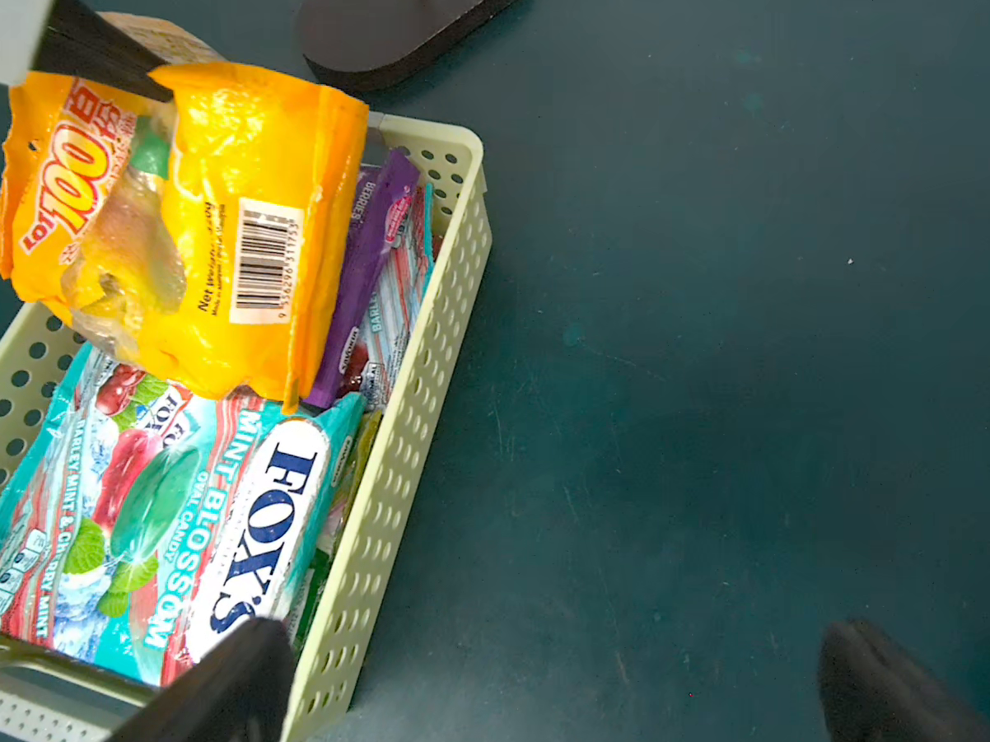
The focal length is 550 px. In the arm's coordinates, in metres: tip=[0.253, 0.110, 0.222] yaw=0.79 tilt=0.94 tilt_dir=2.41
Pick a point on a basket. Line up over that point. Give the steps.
Basket: at (411, 456)
Going straight down, the gripper lands at: (570, 645)
Gap right in the picture ≈ -0.084 m
Gap up in the picture ≈ 0.083 m
Picture right, in the arm's axes = (cos(yaw), sin(yaw)) = (cos(0.79), sin(0.79)) = (0.704, 0.710)
Picture up, in the arm's axes = (-sin(yaw), cos(yaw)) = (-0.710, 0.704)
Move = gap right × picture right + gap up × picture up = -0.084 × (0.704, 0.710) + 0.083 × (-0.710, 0.704) = (-0.118, -0.001) m
Target = tip + move = (0.253, 0.110) + (-0.118, -0.001) = (0.135, 0.109) m
Length of the move = √((-0.118)² + (-0.001)²) = 0.118 m
Lined up to begin with (within 0.02 m)? 0.118 ≥ 0.02, so no
